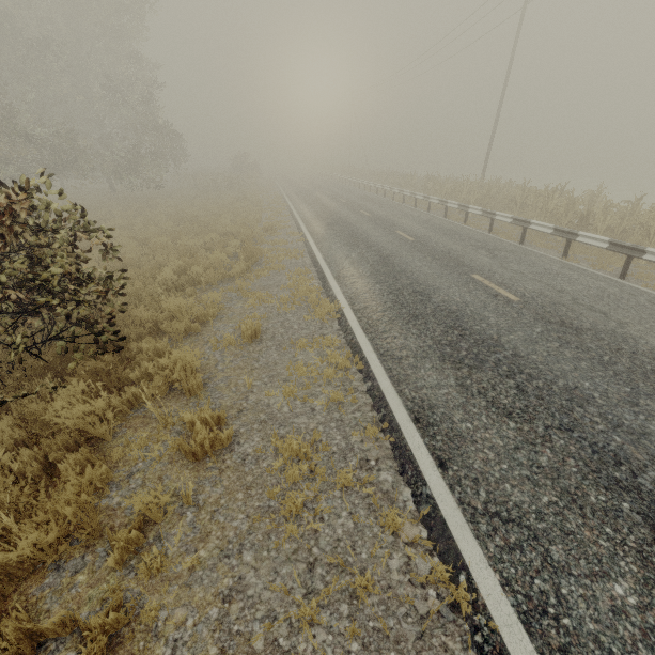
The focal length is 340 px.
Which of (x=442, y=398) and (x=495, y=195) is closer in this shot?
(x=442, y=398)

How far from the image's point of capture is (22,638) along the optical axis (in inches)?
93.6

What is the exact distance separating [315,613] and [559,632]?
1.70 m

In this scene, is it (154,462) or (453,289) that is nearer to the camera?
(154,462)

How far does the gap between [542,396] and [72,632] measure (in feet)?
17.3

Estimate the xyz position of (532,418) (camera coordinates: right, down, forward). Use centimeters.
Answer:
(248, 110, 419)

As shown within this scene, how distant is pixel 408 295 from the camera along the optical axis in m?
7.80

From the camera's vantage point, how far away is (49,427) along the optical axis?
170 inches

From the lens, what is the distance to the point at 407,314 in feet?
22.7

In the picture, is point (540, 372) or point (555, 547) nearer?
point (555, 547)

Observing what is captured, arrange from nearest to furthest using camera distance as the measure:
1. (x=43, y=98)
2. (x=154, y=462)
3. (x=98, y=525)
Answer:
(x=98, y=525)
(x=154, y=462)
(x=43, y=98)

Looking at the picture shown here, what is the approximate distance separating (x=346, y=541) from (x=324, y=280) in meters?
6.93

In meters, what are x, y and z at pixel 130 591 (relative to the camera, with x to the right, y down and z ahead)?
(-1.59, 2.13, 2.77)

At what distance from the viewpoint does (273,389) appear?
5.11 m

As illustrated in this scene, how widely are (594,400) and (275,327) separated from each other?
17.1ft

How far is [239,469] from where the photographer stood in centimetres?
382

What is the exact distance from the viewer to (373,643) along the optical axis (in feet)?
8.14

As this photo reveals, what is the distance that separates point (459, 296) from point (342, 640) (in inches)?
258

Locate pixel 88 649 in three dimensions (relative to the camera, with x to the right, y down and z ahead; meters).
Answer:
(-1.63, 2.18, 2.33)

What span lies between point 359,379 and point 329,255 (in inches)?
262

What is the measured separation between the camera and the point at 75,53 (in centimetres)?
2453

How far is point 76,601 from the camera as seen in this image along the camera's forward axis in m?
2.72

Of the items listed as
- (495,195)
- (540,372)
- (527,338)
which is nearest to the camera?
(540,372)
